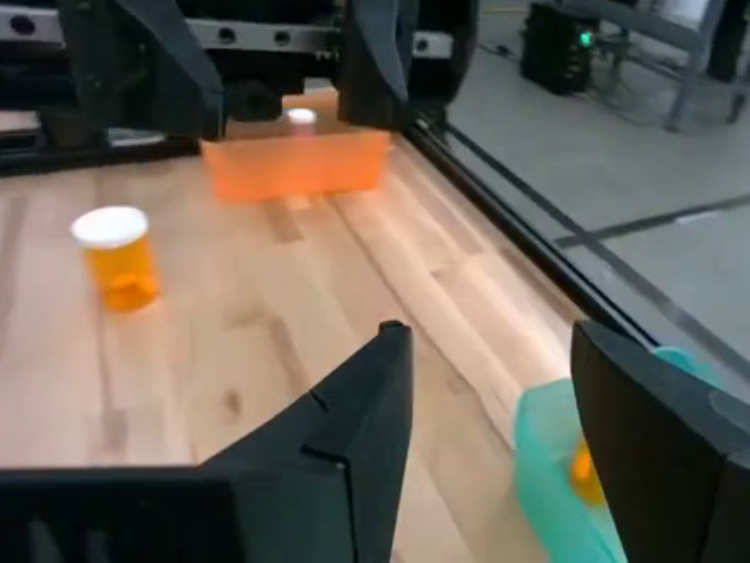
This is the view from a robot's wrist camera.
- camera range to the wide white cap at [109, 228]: 0.378 m
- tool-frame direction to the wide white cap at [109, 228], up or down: down
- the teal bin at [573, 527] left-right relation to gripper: right
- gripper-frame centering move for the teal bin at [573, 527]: 0.045 m to the right; 0.147 m down
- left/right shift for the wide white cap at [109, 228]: 0.252 m to the left
